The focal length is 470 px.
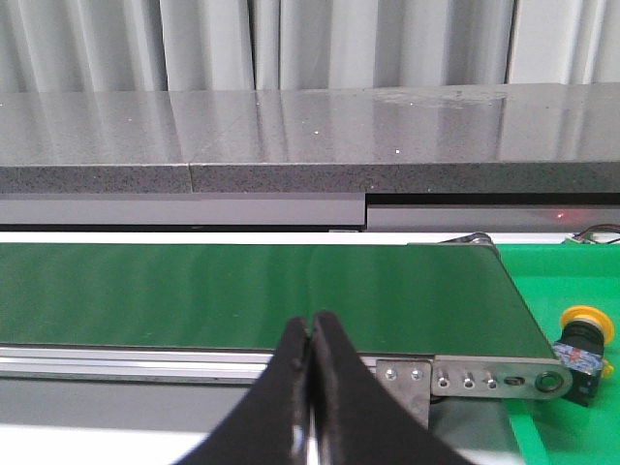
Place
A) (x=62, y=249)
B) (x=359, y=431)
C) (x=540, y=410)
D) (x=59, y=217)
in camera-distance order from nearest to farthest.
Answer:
(x=359, y=431)
(x=540, y=410)
(x=62, y=249)
(x=59, y=217)

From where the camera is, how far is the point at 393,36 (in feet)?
3.441

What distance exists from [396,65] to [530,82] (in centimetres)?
29.4

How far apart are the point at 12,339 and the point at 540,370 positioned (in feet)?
1.115

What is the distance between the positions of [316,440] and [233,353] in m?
0.217

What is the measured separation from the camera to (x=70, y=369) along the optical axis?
0.319m

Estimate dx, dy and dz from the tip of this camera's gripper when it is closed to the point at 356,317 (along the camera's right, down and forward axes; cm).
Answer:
(2.9, 3.4, 21.3)

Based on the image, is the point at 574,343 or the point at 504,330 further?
the point at 574,343

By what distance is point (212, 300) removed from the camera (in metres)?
0.358

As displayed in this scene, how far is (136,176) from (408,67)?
2.284 feet

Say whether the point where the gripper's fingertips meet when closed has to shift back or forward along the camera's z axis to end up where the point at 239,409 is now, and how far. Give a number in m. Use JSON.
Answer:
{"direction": "back", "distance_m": 0.041}

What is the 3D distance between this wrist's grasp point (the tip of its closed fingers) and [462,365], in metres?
0.196

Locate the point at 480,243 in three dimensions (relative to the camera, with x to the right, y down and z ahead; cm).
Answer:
(14.6, 1.9, 42.0)

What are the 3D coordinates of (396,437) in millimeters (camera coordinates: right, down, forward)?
(12, 30, 66)

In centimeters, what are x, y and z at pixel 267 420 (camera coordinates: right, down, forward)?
(-0.7, 3.0, 7.2)

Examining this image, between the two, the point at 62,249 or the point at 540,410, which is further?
the point at 62,249

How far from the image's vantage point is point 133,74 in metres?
1.152

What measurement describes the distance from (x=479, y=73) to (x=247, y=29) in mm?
524

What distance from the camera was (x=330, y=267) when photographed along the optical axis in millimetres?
395

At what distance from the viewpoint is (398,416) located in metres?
0.072

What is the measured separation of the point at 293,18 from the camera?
101.6 centimetres

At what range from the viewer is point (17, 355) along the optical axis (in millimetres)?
319

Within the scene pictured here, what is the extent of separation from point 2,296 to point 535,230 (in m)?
0.561

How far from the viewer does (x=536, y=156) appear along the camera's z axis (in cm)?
56.6

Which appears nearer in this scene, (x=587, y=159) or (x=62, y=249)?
(x=62, y=249)

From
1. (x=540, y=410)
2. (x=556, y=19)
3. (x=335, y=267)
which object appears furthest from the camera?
(x=556, y=19)

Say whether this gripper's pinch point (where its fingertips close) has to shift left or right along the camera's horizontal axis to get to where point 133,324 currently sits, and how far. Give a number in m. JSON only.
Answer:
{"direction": "left", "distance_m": 0.128}
